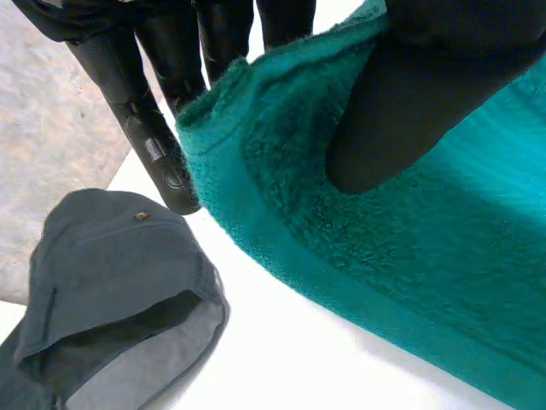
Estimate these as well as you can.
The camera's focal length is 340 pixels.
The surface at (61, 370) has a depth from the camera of 0.248 m.
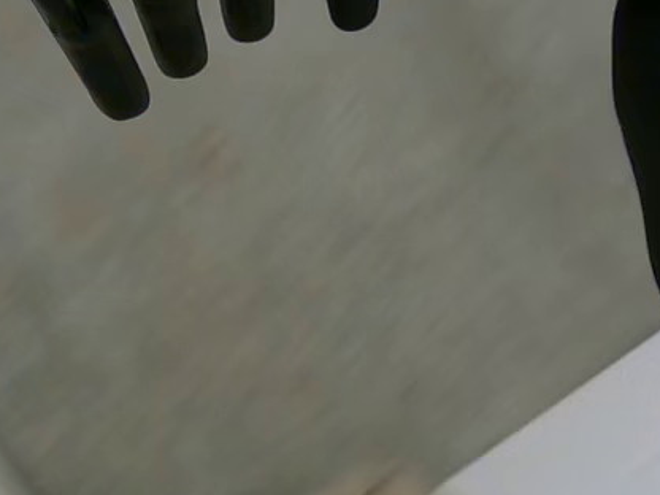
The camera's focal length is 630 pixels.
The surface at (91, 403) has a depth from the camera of 0.592 m.
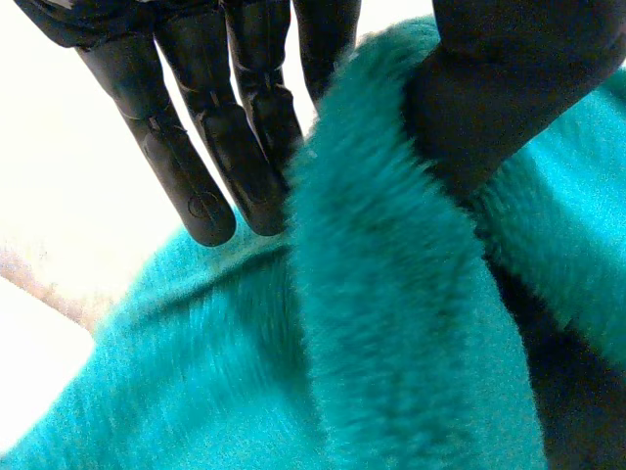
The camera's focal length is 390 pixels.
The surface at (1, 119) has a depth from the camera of 0.421 m.
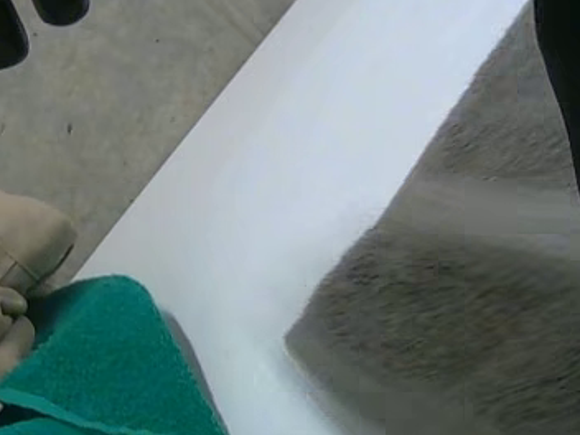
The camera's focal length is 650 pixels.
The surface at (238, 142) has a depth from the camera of 0.554 m.
